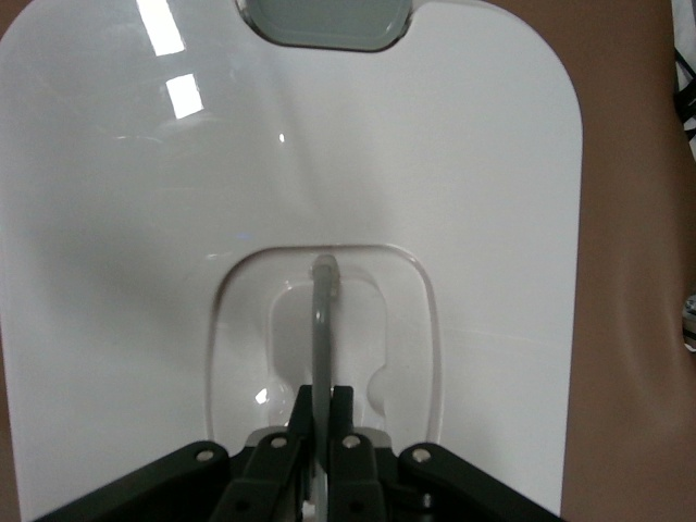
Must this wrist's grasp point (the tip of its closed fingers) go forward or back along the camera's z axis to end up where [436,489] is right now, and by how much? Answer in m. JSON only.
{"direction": "back", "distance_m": 0.064}

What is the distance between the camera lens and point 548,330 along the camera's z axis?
0.189 metres

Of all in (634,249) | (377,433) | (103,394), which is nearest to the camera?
(377,433)

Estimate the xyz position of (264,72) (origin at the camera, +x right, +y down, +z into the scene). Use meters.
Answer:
(-0.031, -0.070, 0.152)

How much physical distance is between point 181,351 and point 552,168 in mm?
170

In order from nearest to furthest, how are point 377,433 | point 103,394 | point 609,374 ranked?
point 377,433 < point 103,394 < point 609,374

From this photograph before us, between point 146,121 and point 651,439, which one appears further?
point 651,439

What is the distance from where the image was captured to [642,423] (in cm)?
59.2

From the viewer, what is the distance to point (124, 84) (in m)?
0.145

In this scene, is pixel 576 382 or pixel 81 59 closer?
pixel 81 59

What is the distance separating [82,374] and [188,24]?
0.132m

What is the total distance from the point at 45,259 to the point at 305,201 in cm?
9.4

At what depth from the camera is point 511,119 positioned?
0.172 metres

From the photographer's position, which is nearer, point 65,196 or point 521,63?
point 65,196

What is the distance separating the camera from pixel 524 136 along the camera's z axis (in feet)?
0.572

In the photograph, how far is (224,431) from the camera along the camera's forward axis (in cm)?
16.8

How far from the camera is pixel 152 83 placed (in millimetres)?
147

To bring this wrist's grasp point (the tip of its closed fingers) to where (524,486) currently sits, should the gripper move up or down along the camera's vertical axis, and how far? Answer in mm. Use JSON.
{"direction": "down", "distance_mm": 41}

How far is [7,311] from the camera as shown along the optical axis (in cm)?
14.5

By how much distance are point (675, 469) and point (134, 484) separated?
2.532ft

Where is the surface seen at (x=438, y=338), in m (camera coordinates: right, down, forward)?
(0.037, 0.031, 0.181)

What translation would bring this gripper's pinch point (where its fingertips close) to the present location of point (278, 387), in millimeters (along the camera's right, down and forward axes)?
(-18, -14, 3)

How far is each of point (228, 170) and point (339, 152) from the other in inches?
1.65

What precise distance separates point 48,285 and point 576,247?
213 mm

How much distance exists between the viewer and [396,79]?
0.530 ft

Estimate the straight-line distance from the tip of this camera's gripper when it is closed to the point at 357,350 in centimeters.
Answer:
3.2

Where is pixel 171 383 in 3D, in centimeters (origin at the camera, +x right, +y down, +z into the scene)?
(-7.0, 4.6, 16.2)
